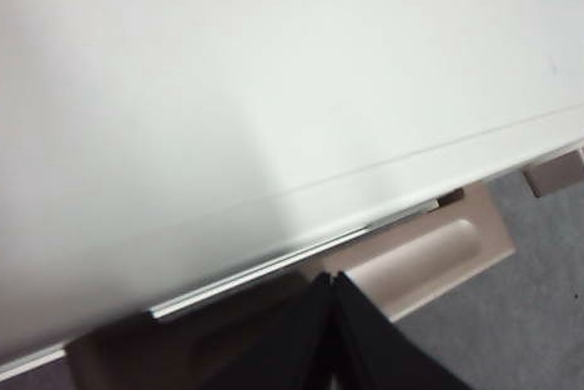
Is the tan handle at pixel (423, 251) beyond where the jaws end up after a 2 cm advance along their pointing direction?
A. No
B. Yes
B
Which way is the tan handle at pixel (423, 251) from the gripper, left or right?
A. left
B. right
B
